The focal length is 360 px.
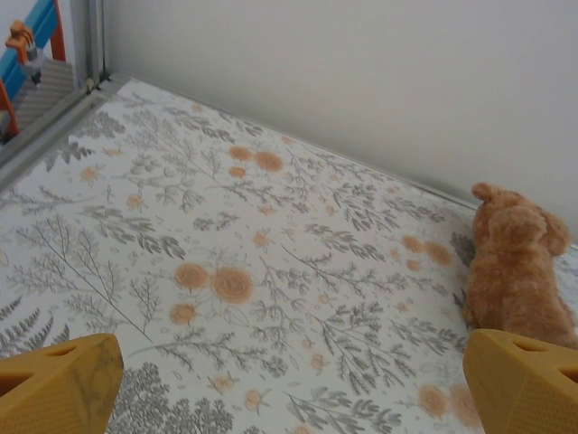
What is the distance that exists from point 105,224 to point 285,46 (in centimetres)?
34.7

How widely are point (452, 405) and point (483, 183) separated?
31.1 cm

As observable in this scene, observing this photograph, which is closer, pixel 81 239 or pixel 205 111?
pixel 81 239

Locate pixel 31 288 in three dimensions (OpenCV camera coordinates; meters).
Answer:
(-0.206, 0.058, 0.286)

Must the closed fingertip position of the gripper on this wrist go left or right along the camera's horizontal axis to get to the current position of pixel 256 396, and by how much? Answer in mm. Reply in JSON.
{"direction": "left", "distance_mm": 26}

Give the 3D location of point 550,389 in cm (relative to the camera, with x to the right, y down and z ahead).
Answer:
(4.9, 3.2, 6.5)

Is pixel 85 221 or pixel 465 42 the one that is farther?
pixel 465 42

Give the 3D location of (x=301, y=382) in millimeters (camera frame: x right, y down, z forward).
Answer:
(14, 144, 309)

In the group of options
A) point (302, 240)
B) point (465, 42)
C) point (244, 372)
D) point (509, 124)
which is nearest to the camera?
point (244, 372)

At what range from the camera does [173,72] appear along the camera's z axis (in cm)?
56.0

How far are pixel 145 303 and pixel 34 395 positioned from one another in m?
0.260

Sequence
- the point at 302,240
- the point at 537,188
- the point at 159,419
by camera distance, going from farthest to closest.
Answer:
the point at 537,188 → the point at 302,240 → the point at 159,419

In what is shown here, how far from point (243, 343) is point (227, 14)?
0.433 metres

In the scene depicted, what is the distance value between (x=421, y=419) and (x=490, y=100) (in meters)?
0.436

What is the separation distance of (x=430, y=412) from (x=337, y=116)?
42.2 cm

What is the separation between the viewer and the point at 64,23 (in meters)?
0.456

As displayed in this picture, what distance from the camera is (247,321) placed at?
0.329 meters

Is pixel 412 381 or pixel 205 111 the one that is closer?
pixel 412 381

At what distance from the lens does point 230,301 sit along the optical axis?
1.106 feet

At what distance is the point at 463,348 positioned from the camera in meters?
0.392

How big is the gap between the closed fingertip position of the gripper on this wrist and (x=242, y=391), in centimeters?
22.5

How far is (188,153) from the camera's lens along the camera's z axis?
0.449 m

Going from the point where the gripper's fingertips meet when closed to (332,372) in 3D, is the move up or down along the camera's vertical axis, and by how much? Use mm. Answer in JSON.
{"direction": "down", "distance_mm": 108}

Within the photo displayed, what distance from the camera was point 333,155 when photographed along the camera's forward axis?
557 mm

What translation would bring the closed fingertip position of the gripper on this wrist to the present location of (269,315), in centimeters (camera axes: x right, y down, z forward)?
(-1.7, 5.9, 24.8)

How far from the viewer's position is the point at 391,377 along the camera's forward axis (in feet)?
1.116

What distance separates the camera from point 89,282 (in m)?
0.304
